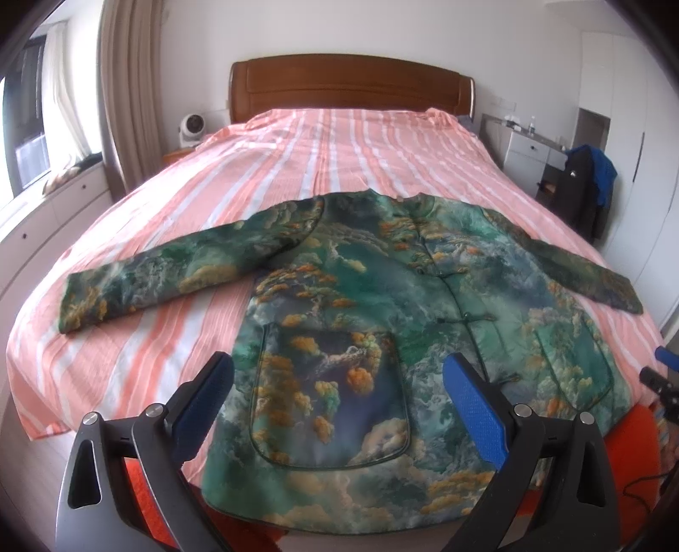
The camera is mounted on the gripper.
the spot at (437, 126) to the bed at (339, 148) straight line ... 3.5 feet
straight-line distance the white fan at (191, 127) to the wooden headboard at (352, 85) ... 4.8 feet
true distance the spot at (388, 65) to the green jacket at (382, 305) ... 7.0 feet
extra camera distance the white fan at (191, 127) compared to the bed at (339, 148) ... 2.3 feet
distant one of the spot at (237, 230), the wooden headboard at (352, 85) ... the wooden headboard at (352, 85)
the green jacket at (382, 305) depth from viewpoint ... 1.1 feet
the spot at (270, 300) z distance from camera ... 1.0 feet
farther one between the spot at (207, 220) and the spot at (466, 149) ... the spot at (466, 149)
